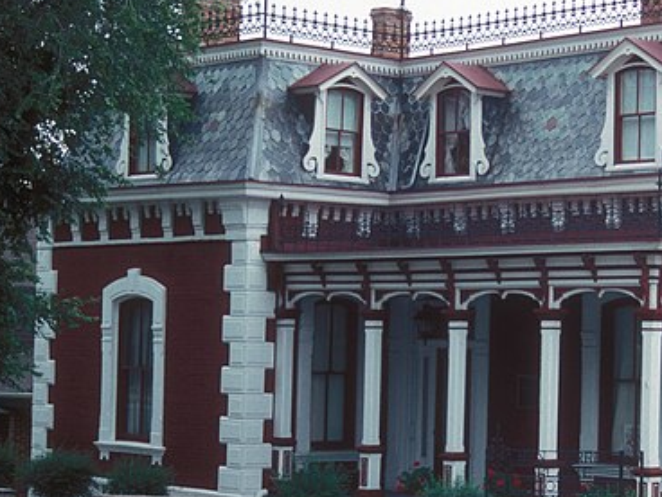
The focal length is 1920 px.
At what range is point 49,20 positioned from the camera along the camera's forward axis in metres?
20.0

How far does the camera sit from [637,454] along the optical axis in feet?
88.5

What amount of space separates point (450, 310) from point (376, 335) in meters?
2.01

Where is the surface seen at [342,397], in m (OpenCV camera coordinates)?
(0.21, 2.59, 33.57)

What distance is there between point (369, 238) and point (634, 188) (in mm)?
5180

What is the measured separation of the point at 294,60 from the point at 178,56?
38.5 ft

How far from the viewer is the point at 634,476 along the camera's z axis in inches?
1017

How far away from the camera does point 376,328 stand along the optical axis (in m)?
30.4

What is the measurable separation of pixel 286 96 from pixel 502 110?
3768 mm

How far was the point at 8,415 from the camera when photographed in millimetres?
42492

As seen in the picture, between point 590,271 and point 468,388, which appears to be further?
point 468,388

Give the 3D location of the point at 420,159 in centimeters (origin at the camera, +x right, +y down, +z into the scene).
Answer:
(156, -156, 3357)

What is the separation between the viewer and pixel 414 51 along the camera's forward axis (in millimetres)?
35011

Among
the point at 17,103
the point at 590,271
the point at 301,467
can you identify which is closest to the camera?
the point at 17,103

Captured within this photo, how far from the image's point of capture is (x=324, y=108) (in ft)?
109

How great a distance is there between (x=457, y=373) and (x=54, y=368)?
10.5 metres

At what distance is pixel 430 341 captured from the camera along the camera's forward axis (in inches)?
1285

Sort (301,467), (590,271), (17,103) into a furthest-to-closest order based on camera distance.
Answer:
1. (301,467)
2. (590,271)
3. (17,103)

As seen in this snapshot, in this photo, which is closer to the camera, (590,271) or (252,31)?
(590,271)

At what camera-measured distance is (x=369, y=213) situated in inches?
1314

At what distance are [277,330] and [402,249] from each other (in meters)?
3.65

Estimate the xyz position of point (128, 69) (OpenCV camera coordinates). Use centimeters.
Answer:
(-218, -194, 2100)

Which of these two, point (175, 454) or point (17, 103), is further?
point (175, 454)
